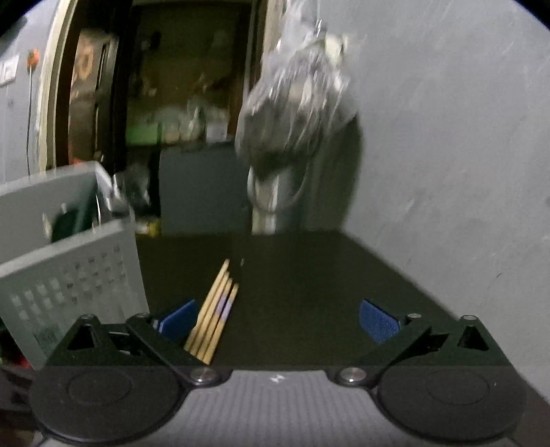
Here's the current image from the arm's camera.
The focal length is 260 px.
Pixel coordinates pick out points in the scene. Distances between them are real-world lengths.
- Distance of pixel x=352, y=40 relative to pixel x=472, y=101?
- 36.5 cm.
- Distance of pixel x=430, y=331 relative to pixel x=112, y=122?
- 164.2 cm.
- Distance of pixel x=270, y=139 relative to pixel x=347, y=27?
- 39.1 cm.
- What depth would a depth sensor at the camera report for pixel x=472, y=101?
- 23.1 cm.
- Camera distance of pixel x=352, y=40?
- 44.6 cm.
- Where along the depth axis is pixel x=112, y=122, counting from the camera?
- 114.0 cm.
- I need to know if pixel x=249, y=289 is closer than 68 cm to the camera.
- Yep.
